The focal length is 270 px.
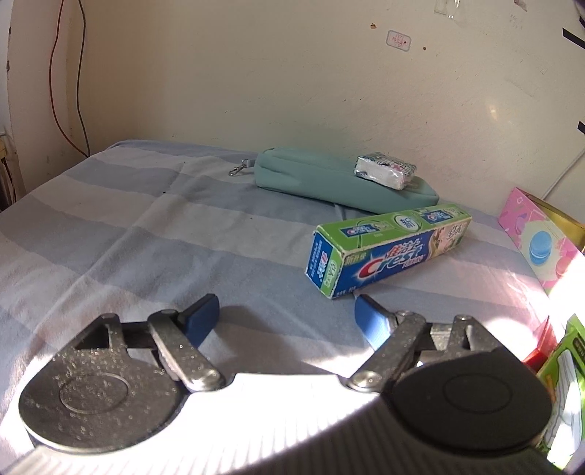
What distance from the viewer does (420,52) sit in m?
0.27

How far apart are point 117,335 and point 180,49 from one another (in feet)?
1.31

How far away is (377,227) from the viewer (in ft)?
0.60

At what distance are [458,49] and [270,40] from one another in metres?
0.27

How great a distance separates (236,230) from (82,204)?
0.17 metres

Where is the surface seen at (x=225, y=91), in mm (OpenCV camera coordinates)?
(-86, -205, 346)

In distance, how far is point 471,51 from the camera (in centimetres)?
25.1

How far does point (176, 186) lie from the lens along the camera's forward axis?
27.0 cm

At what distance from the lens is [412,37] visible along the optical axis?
26.3 cm

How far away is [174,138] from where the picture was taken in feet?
1.29

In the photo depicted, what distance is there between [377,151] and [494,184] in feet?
0.73

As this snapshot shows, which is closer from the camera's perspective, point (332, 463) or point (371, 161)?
point (332, 463)

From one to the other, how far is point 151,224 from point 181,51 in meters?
0.28

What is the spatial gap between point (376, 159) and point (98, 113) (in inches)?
18.49

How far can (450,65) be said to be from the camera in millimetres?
273

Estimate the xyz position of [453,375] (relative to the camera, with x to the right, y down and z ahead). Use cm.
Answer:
(4.4, 3.7, 5.5)

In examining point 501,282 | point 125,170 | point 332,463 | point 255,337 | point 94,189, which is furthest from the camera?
point 125,170

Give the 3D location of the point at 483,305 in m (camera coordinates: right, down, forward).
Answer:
(0.172, 0.061, 0.186)

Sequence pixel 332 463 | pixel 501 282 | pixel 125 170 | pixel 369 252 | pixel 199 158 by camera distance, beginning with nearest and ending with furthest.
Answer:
1. pixel 332 463
2. pixel 369 252
3. pixel 501 282
4. pixel 125 170
5. pixel 199 158

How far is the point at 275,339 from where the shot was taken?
14.6cm

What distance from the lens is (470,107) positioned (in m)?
0.30

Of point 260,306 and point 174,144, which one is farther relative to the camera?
point 174,144
